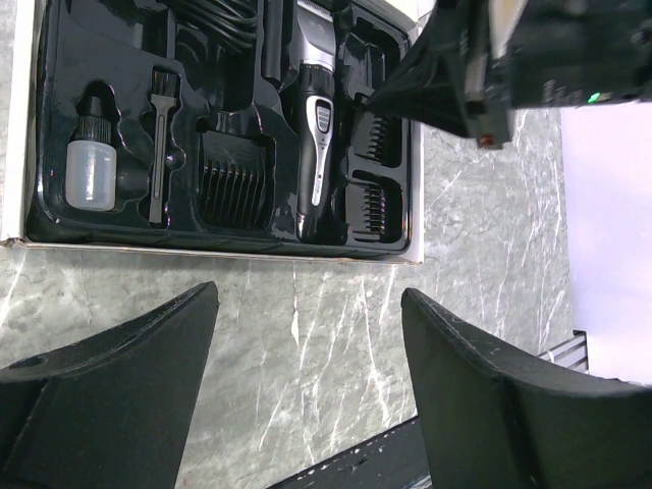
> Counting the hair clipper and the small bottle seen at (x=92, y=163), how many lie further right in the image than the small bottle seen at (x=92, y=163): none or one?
one
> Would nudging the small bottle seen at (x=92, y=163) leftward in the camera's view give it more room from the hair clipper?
yes
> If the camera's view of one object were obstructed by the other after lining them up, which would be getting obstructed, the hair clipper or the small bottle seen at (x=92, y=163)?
the hair clipper
